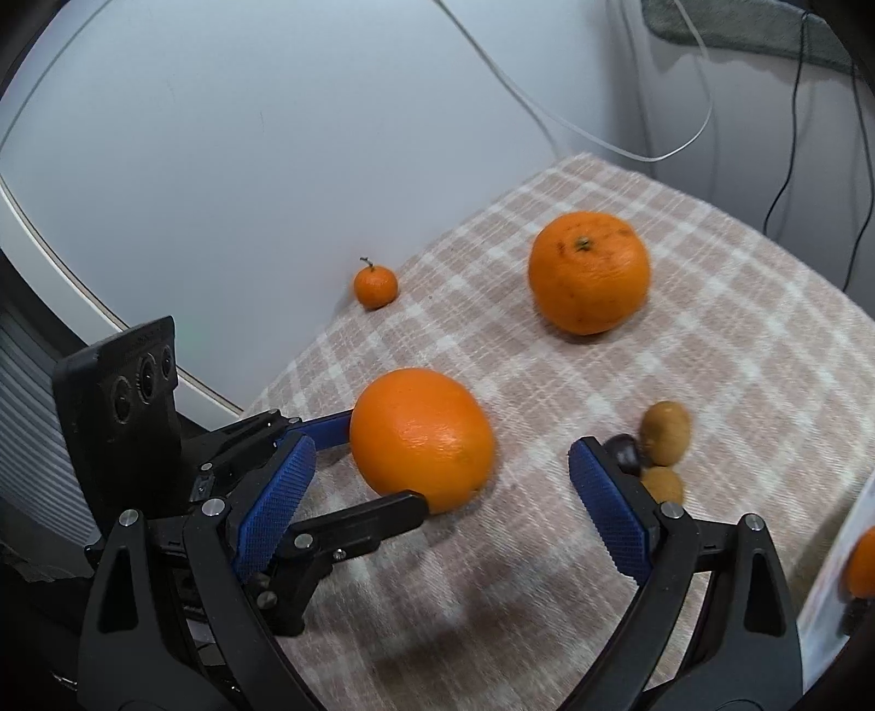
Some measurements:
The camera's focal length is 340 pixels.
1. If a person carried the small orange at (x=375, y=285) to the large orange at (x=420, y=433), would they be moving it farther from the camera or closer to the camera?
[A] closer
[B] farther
A
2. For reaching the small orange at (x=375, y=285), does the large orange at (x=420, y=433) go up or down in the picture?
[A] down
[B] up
B
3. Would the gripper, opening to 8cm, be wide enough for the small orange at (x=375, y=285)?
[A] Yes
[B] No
A
